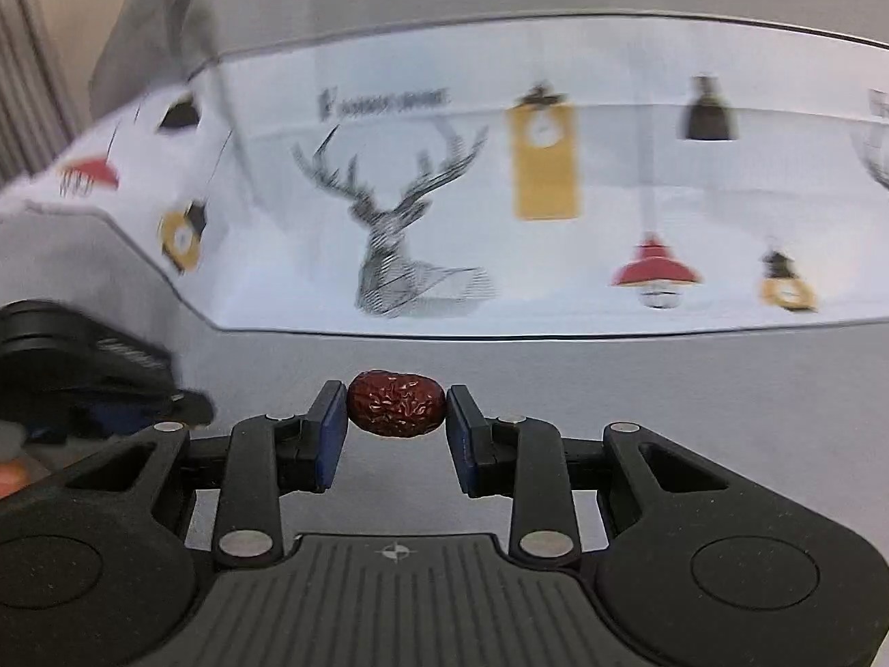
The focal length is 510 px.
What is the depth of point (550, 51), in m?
0.440
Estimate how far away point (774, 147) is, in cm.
39.4
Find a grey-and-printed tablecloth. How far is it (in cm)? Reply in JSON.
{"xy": [539, 365], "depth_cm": 38.3}
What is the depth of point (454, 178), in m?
0.489
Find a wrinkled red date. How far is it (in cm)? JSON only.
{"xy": [396, 404], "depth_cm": 13.0}
